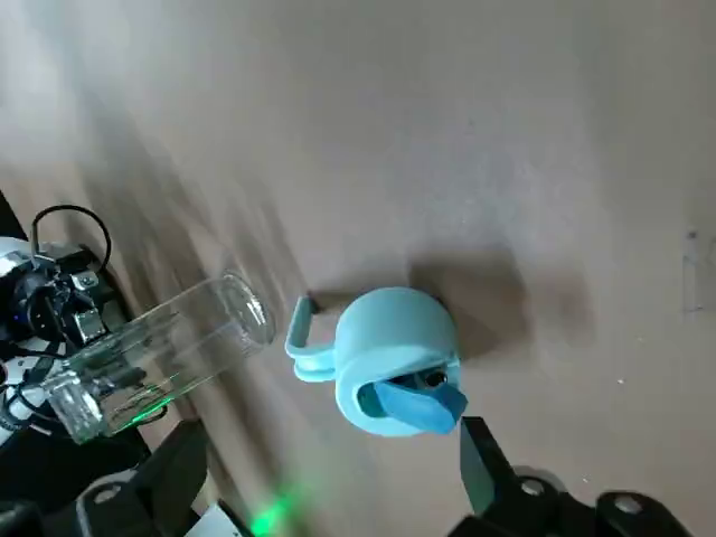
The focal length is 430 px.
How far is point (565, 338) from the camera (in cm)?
19.2
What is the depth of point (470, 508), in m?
0.298
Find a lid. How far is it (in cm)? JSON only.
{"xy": [394, 361], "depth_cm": 19.1}
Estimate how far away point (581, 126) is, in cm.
15.2
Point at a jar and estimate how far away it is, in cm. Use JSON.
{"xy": [168, 347], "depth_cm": 32.8}
